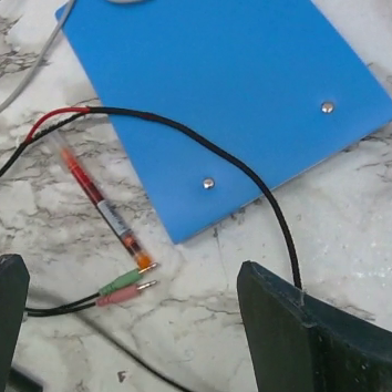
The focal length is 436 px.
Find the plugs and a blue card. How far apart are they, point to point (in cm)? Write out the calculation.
Plugs: pixel (122, 290), depth: about 31.2 cm
Blue card: pixel (227, 70), depth: about 30.1 cm
Offset in the image plane: about 17.1 cm
Depth offset = 31.2 - 30.1 = 1.1 cm
Total distance = sqrt(offset in the image plane^2 + depth offset^2) = sqrt(17.1^2 + 1.1^2) = 17.1 cm
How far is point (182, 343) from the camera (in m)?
0.301
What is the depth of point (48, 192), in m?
0.349
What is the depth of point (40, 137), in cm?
35.7
